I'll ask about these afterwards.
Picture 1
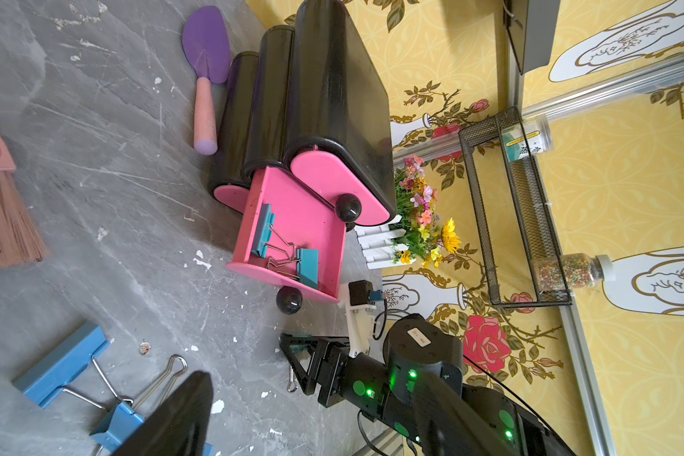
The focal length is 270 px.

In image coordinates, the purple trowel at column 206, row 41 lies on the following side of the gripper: left.
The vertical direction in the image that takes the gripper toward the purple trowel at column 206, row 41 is up.
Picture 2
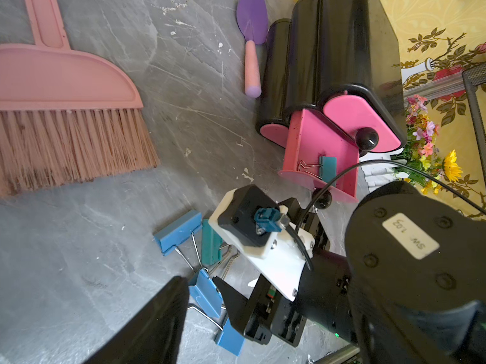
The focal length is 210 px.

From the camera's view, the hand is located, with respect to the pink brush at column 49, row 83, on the right.
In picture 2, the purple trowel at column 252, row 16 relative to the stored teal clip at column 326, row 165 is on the left.
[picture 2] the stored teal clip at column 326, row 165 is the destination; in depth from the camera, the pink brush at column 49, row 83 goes farther
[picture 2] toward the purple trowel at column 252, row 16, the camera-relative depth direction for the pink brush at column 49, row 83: farther
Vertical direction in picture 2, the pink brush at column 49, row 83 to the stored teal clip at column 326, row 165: down.
